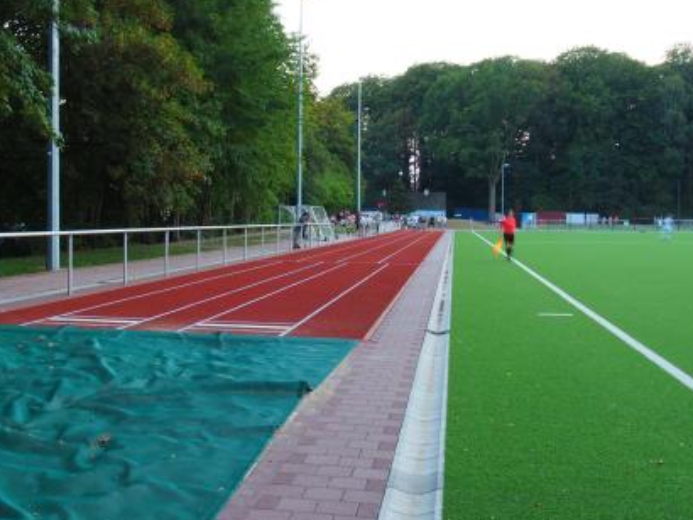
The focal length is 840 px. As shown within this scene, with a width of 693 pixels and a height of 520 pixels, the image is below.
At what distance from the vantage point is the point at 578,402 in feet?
21.2

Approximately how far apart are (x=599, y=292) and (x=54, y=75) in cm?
1189

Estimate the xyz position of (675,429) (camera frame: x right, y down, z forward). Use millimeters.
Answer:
(2169, 1120, 5681)

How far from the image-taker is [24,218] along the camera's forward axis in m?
28.2

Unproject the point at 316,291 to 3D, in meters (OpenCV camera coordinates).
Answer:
(-0.54, 0.56, 15.04)

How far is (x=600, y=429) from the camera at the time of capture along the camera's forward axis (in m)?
5.67

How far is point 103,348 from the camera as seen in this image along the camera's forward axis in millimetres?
8204

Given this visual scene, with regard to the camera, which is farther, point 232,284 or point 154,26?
point 154,26

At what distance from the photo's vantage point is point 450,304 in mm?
13224

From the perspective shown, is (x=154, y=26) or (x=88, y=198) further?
(x=88, y=198)

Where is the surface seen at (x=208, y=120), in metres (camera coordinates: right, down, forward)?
(-4.25, -4.30, 25.48)

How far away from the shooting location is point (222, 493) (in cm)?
425

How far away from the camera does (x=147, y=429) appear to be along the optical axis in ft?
17.6

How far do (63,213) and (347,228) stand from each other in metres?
24.9

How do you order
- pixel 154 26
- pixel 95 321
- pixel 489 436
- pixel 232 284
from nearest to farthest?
pixel 489 436, pixel 95 321, pixel 232 284, pixel 154 26

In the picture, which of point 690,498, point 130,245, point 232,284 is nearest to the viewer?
point 690,498

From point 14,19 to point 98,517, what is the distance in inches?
734

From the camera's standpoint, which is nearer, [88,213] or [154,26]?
[154,26]

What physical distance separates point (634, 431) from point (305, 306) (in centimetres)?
745

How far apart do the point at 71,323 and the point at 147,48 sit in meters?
12.4

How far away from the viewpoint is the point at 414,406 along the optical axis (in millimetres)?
6299

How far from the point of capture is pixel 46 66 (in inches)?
791

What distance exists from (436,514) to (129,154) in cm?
1965
